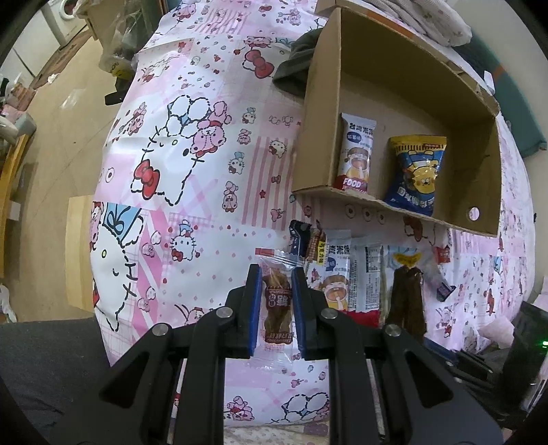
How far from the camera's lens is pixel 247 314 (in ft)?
0.258

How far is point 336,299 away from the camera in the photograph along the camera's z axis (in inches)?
7.31

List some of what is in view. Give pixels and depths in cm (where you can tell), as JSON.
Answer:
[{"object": "dark brown strip", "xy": [408, 301]}, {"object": "pink cartoon-print bedsheet", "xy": [192, 192], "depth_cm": 19.2}, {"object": "cardboard box", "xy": [319, 113], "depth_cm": 14.9}]

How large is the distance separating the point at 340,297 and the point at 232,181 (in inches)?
6.08

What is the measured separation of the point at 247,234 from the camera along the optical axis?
7.80 inches

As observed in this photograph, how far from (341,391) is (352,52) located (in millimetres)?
280

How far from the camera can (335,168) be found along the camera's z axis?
8.70 inches

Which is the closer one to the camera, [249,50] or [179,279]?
[179,279]

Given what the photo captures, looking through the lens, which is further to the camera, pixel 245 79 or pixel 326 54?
pixel 245 79

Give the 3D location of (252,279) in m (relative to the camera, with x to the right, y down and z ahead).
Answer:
(-0.011, 0.030, 0.103)

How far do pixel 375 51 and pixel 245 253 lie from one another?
26.1 cm

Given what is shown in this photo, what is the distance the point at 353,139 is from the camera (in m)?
0.211

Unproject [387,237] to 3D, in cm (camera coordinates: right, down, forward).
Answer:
(13.6, 2.1, 23.1)

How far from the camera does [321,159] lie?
133mm

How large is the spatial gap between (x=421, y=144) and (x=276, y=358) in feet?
0.950

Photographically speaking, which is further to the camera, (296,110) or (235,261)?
(296,110)

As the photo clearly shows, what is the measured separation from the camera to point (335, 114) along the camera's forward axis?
11.6 cm

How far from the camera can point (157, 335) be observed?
61 mm
